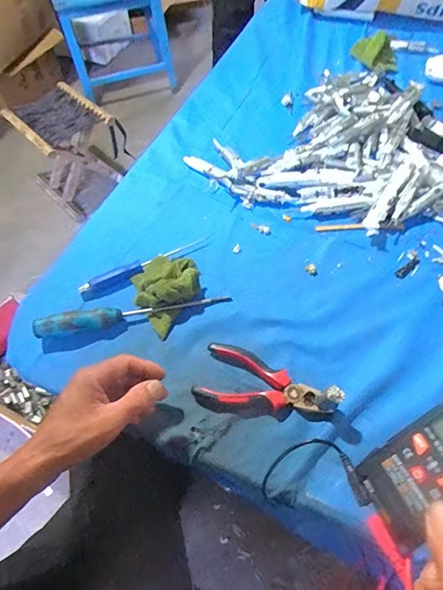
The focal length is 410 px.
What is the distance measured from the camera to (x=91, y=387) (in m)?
0.391

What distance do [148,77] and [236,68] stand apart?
55.73 inches

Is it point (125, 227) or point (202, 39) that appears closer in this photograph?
point (125, 227)

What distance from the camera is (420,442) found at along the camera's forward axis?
26.7 centimetres

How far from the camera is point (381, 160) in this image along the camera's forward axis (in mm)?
673

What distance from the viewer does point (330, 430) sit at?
0.446 metres

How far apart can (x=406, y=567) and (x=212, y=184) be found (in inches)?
21.83

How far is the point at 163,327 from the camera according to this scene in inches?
20.65

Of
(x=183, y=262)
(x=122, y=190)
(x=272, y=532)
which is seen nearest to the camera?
(x=183, y=262)

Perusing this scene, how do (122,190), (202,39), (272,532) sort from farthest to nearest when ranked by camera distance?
(202,39), (272,532), (122,190)

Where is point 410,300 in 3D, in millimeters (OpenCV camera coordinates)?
(248, 7, 532)

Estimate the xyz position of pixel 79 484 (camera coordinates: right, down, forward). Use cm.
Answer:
(-16.4, 21.9, 46.9)

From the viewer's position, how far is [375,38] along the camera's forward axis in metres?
0.841

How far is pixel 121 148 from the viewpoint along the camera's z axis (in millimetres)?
1484

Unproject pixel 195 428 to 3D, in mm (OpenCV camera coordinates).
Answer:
(-29, 149, 454)

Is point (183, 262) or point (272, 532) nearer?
point (183, 262)

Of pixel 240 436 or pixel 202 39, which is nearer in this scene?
pixel 240 436

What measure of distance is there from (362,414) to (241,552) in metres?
0.667

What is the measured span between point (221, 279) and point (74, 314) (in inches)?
7.91

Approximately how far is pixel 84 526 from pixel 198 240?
390mm

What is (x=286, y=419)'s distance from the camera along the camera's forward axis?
1.483 ft

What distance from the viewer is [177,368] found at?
49.9 centimetres

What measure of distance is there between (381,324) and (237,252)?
221 millimetres
